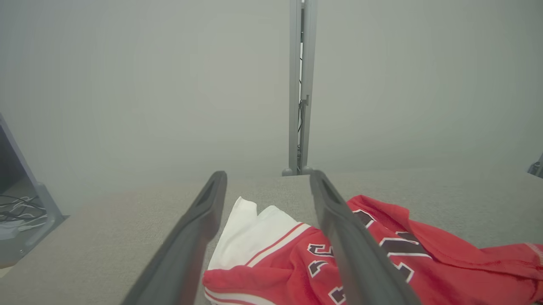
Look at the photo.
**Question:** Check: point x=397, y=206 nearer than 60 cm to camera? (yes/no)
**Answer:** yes

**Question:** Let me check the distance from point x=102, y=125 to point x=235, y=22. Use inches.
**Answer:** 21.2 in

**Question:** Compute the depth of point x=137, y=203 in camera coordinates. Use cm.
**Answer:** 40.9 cm

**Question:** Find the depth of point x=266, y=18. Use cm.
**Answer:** 56.1 cm

